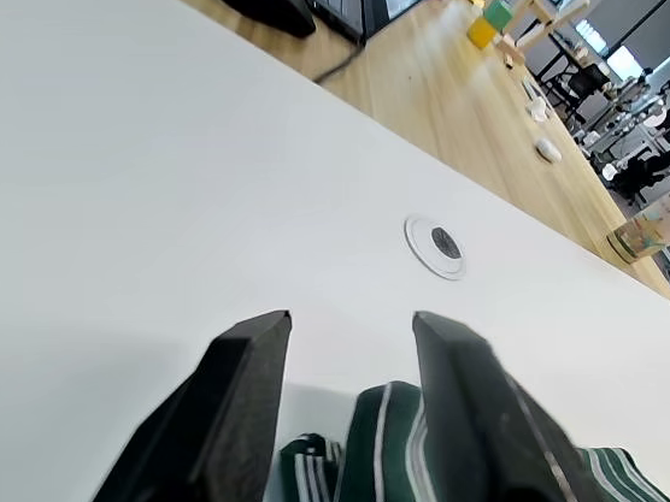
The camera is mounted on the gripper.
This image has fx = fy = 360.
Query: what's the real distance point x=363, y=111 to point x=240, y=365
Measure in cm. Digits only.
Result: 33.8
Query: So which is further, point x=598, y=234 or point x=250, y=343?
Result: point x=598, y=234
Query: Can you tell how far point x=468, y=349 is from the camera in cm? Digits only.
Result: 7.0
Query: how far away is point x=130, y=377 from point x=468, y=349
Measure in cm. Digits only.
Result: 11.4
